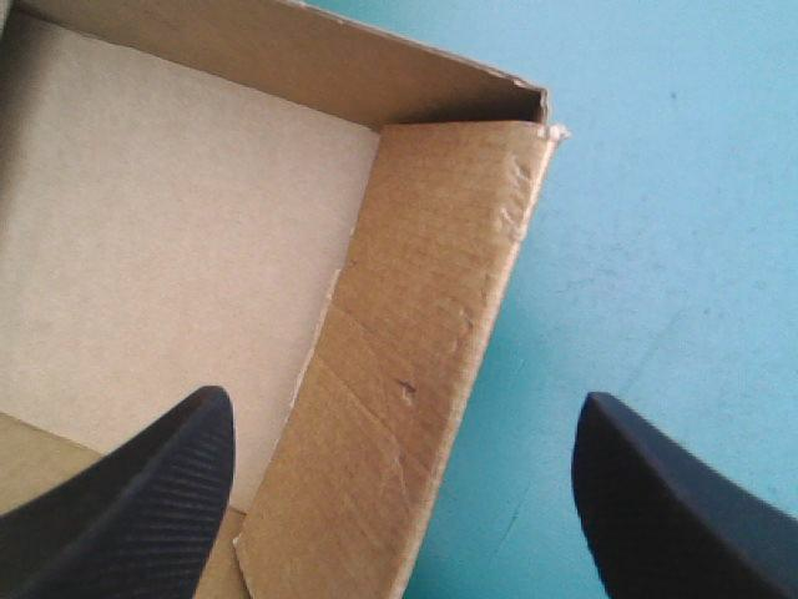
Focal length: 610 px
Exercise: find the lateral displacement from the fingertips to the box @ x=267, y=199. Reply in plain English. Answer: Should be 58 millimeters left.
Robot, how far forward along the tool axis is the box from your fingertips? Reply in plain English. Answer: 158 millimeters more.
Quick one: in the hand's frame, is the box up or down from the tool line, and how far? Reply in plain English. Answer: A correction of 8 millimeters up.
